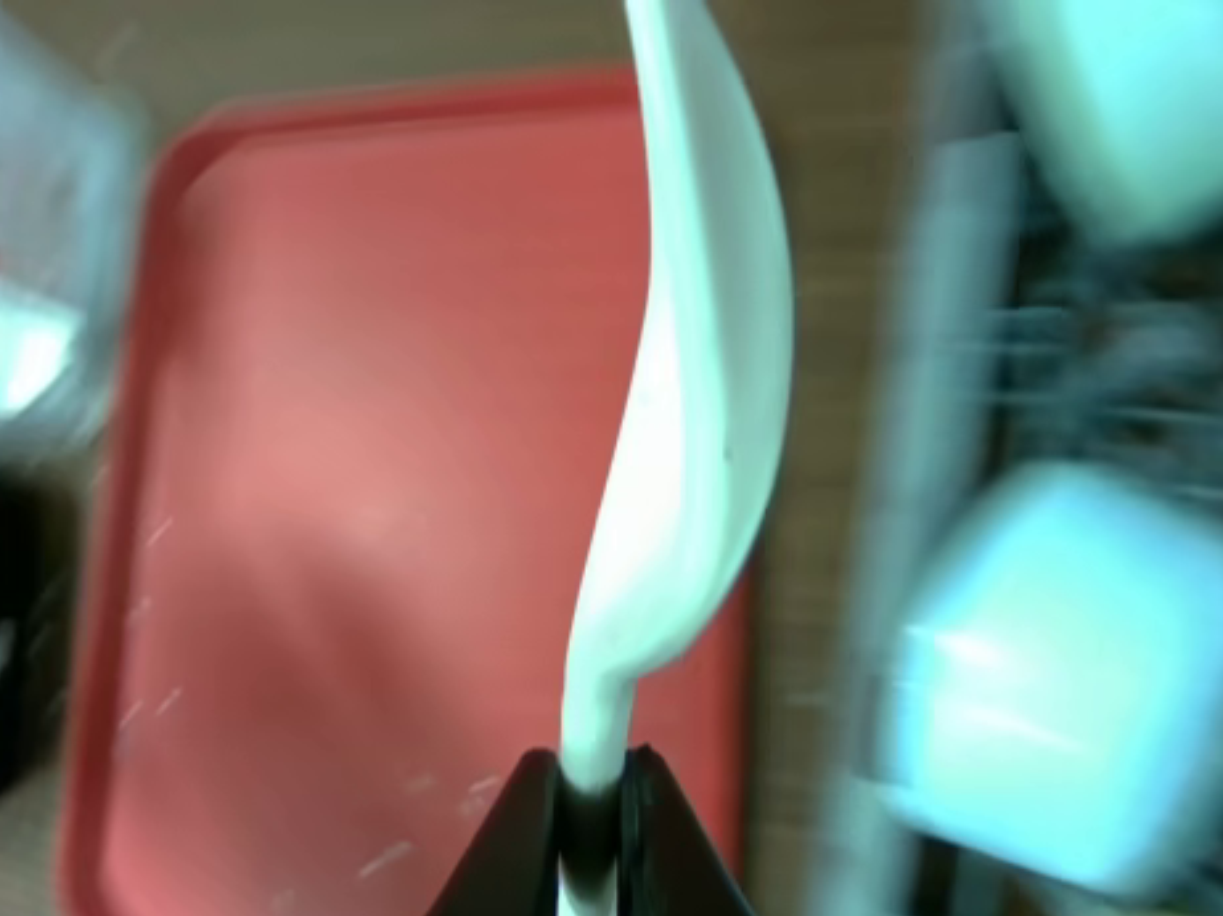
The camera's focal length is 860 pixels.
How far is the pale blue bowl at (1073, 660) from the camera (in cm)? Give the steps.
True size ≈ 9.9 cm
Edges: (1018, 863), (1153, 498)
Size in pixels = √((1153 - 1018)² + (863 - 498)²) = 389 px
Depth = focal length × true size / size in pixels = 860 × 9.9 / 389 = 21.9 cm
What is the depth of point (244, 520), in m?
0.402
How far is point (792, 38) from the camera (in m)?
0.377
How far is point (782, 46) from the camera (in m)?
0.378
